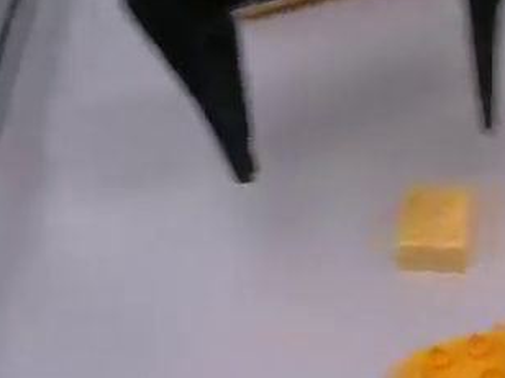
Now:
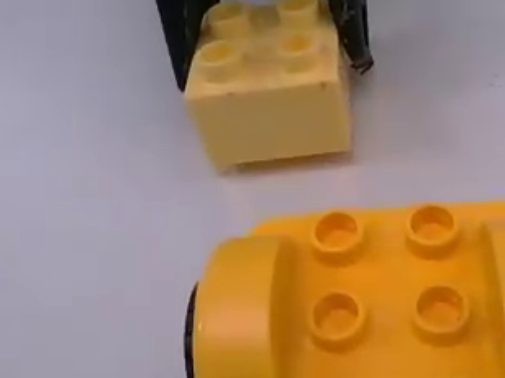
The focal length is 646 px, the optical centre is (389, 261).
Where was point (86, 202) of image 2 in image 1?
[345, 313]
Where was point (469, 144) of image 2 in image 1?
out of view
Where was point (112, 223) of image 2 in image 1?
[362, 323]
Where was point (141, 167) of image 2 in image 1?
[369, 291]
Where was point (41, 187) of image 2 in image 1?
[319, 306]
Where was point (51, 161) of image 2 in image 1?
[319, 290]
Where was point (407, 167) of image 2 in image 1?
out of view
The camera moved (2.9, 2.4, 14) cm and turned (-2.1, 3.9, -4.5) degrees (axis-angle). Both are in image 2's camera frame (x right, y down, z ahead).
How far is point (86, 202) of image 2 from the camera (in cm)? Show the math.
In image 1: (345, 313)
Lens distortion: small
Without the rotation = (345, 313) rotated by (2.1, -3.9, 4.5) degrees = (298, 284)
Parallax in x = 298 − 86 = 212 px
Pixels from centre = 298 − 389 = -91 px
Depth = (focal length × move right − pixels from centre × move ahead) ÷ parallax = (646 × 2.9 − (-91) × 14) ÷ 212 = (1873.4 − (-1274)) ÷ 212 = 3147.4 ÷ 212 = 14.8 cm
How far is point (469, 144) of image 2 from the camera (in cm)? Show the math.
In image 1: out of view, so can't triangulate
Depth by eye ≈ 14.9 cm
